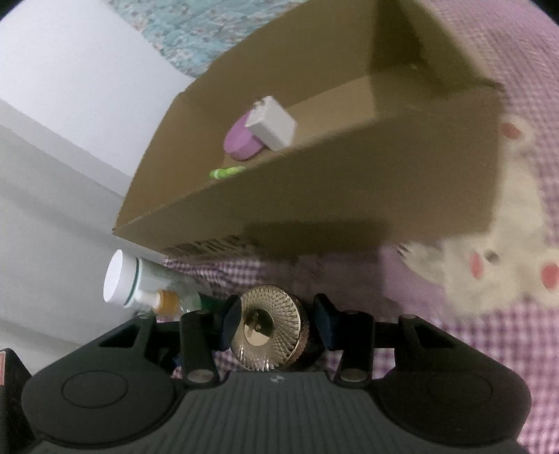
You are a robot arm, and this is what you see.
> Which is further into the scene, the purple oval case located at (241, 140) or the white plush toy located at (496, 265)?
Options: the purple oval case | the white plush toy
the purple oval case
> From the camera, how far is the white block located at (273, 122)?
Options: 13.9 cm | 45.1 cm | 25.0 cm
25.0 cm
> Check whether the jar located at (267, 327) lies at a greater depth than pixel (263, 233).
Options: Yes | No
No
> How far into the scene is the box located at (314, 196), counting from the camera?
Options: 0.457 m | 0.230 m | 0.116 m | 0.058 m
0.116 m
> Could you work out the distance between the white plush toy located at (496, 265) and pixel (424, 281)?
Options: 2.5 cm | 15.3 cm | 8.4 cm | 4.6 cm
4.6 cm
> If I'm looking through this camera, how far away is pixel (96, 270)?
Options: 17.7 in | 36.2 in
36.2 in
